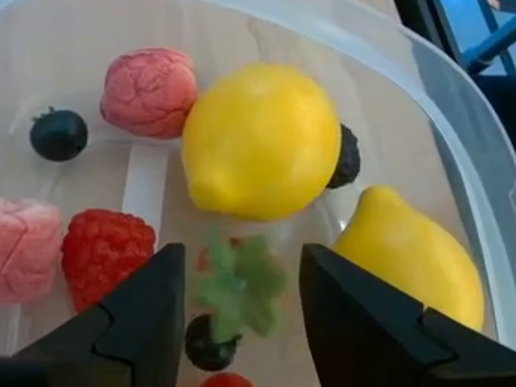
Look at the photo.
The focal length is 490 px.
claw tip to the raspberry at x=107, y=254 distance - 4 centimeters.
